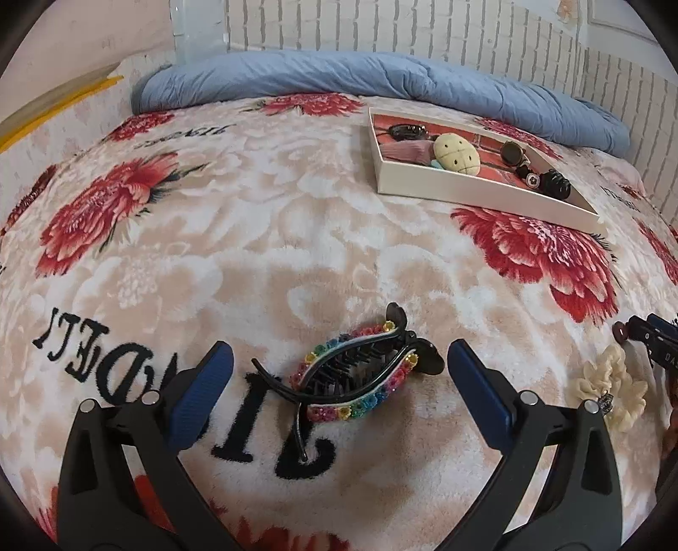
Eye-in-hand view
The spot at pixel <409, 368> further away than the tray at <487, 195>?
nope
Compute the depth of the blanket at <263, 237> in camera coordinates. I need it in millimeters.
193 millimeters
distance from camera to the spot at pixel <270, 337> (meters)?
0.139 meters
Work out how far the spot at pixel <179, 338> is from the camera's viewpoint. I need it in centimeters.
13.2 centimeters
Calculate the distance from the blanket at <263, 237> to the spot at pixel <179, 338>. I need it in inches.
3.8 inches
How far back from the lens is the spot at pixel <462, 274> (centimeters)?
17.8 centimeters
